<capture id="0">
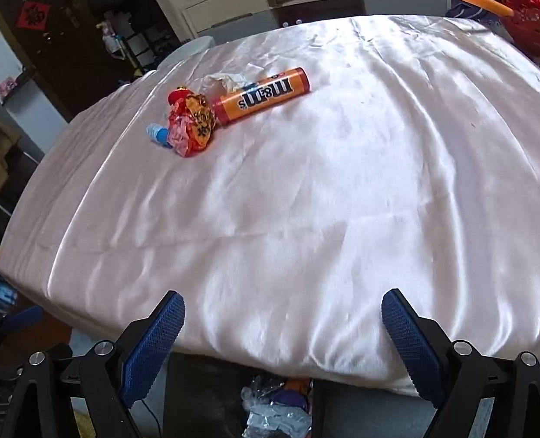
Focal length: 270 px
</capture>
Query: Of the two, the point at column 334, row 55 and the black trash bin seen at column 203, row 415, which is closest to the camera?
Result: point at column 334, row 55
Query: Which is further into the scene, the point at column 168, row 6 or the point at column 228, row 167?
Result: point at column 168, row 6
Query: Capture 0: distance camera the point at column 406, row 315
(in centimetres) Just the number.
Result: 8.8
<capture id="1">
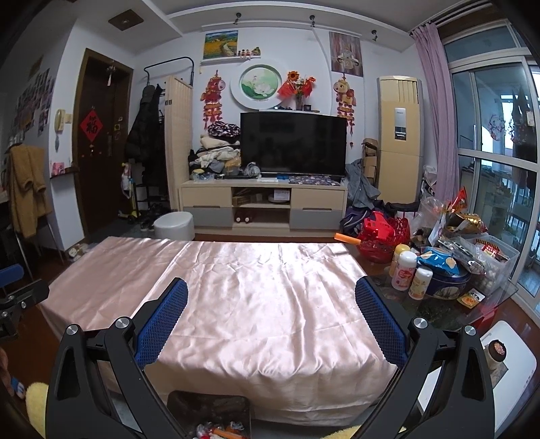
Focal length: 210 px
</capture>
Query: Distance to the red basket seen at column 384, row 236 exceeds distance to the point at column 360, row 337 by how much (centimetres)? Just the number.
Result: 27.5
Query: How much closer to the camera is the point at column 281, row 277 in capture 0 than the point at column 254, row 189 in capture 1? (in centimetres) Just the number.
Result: 174.2
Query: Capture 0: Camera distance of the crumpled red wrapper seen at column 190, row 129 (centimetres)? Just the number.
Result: 23.7
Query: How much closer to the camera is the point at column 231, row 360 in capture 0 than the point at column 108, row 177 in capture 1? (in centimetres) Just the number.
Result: 188.6
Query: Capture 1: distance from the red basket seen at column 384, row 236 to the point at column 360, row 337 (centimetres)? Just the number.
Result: 39.0
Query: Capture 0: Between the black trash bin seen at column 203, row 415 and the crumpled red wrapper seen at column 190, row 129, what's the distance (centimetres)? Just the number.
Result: 55.2
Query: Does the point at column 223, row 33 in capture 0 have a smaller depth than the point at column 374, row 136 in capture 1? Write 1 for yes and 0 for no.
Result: 1
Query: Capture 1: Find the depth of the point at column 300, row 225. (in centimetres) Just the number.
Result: 183.2
